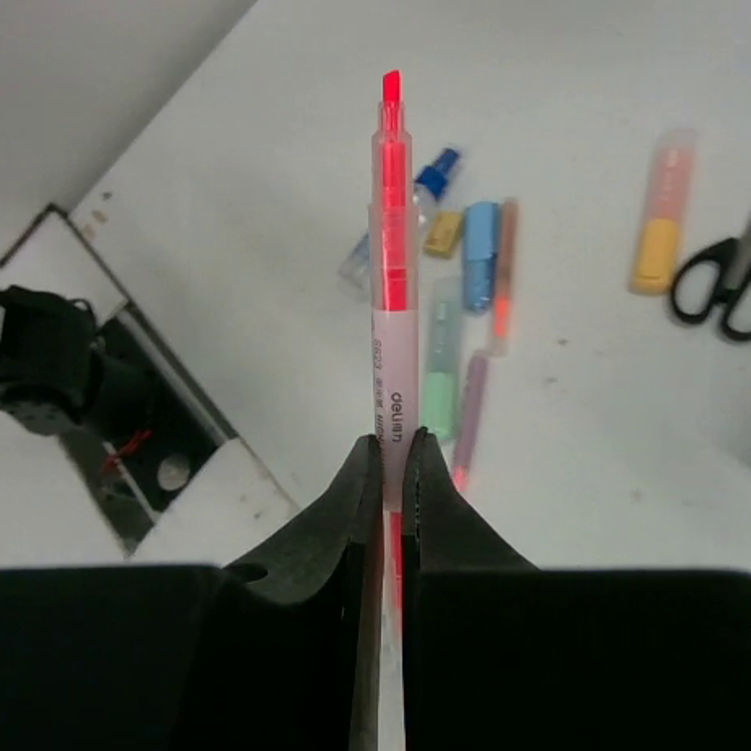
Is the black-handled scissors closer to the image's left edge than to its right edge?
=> No.
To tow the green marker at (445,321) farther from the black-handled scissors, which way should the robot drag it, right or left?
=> Left.
